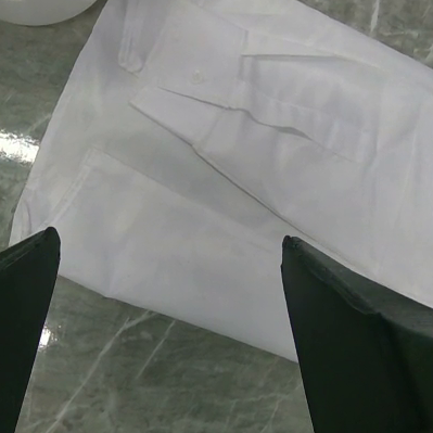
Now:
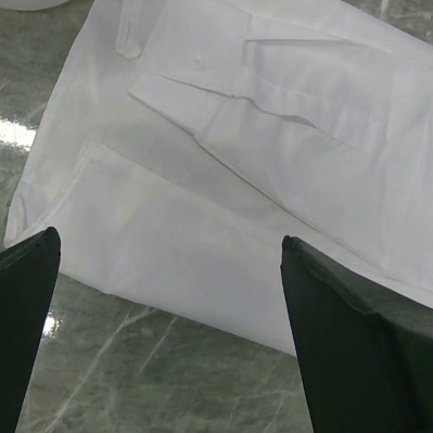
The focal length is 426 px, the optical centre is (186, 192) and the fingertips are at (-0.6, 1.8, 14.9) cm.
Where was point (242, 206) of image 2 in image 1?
[239, 214]
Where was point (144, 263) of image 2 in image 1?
[145, 267]
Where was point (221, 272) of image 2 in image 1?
[219, 277]
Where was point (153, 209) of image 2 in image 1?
[153, 216]
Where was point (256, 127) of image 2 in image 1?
[252, 138]
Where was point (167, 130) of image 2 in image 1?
[167, 140]
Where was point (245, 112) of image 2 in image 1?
[242, 123]
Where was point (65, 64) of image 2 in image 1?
[70, 76]
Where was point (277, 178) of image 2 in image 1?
[272, 187]
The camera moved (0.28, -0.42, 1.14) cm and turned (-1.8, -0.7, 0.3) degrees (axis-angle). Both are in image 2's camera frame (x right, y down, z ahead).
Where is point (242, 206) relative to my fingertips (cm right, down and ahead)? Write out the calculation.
Same point in image 1: (239, 214)
Lens distortion: small
Without the rotation = (239, 214) rotated by (1.8, 0.7, -0.3) degrees = (244, 200)
Shift in y = 200 - 206 = -6 px, too small to triangulate
Depth ≈ 30.1 cm
Right of the camera = (x - centre x) · depth / focal length = (242 - 186) · 30.1 / 426 = 4.0 cm
Down from the camera = (y - centre y) · depth / focal length = (206 - 192) · 30.1 / 426 = 1.0 cm
From the fingertips = (right, down, depth) - fingertips = (4.0, 1.0, 30.1) - (-0.6, 1.8, 14.9) = (4.6, -0.8, 15.2) cm
Between the fingers? no
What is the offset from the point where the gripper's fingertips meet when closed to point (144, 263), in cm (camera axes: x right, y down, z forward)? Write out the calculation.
Same point in image 1: (145, 267)
Lens distortion: small, but the shift is too small to rely on once the turn is undone
Depth ≈ 28.3 cm
Right of the camera = (x - centre x) · depth / focal length = (144 - 186) · 28.3 / 426 = -2.8 cm
Down from the camera = (y - centre y) · depth / focal length = (263 - 192) · 28.3 / 426 = 4.7 cm
From the fingertips = (right, down, depth) - fingertips = (-2.8, 4.7, 28.3) - (-0.6, 1.8, 14.9) = (-2.2, 2.9, 13.4) cm
Between the fingers? no
